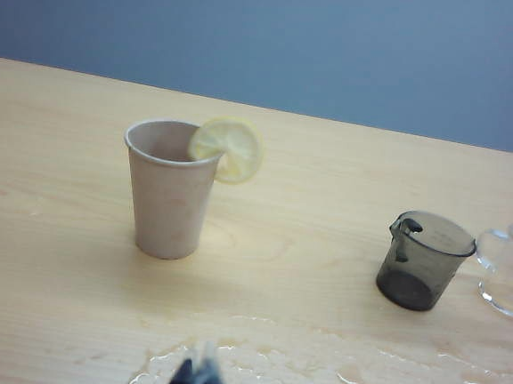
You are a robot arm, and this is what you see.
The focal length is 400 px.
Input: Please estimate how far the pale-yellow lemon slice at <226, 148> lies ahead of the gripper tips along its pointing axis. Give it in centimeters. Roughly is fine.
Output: 21
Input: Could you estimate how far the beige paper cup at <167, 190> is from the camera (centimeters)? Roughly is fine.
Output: 28
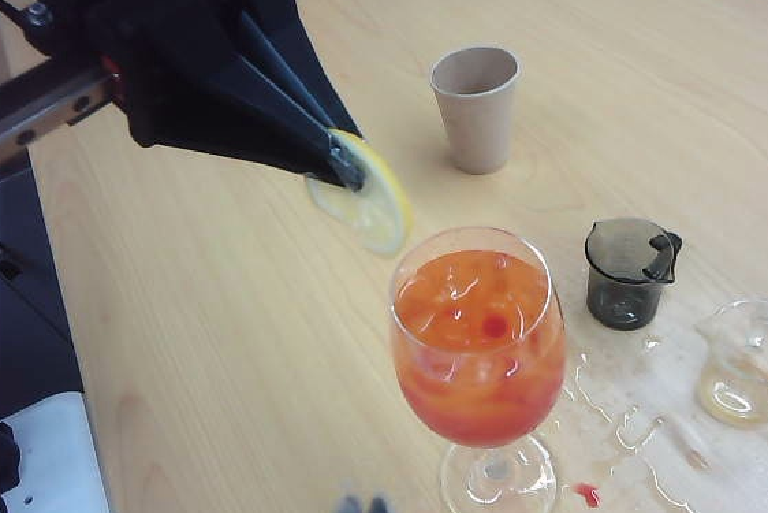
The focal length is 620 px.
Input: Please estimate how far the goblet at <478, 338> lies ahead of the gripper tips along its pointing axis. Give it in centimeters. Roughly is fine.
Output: 14
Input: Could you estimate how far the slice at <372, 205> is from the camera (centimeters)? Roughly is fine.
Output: 22
